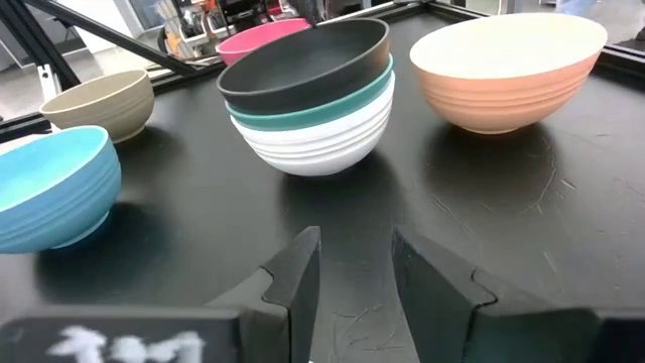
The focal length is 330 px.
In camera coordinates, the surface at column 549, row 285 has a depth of 18.8 centimeters.
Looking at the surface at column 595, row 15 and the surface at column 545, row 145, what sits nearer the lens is the surface at column 545, row 145.
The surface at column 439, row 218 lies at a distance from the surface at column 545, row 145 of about 12.5 centimeters.
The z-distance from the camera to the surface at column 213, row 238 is 28.7 centimeters.
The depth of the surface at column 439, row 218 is 24.6 centimeters.
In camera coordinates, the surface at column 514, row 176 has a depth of 26.0 centimeters.
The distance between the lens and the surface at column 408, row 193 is 27.5 centimeters.
